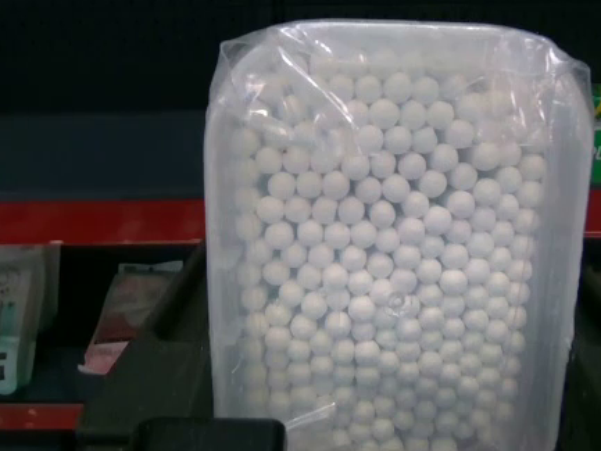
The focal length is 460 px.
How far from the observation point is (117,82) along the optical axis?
64.9 cm

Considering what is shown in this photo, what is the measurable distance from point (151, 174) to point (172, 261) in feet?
1.619

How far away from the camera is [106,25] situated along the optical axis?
0.611m

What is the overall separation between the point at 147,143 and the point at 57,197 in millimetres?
96

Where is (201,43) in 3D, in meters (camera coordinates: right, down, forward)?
(-0.130, -0.240, 0.613)

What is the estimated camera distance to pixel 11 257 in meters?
0.804

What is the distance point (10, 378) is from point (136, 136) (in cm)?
50.3

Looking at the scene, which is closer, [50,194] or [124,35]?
[50,194]

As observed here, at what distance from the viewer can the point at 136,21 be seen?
1.984 ft

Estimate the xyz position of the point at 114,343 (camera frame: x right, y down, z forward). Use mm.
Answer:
(-293, 187, 748)

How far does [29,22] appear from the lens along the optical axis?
62.0cm

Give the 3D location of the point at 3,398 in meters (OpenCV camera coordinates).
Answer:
(-0.455, 0.267, 0.739)

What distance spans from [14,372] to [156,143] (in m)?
0.512

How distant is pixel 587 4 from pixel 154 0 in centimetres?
54.2

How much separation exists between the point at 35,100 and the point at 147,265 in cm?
33.5

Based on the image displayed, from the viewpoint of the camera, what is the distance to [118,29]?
613mm

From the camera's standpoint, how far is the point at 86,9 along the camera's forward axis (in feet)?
1.976

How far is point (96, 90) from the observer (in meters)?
0.655

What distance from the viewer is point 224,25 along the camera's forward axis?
598mm
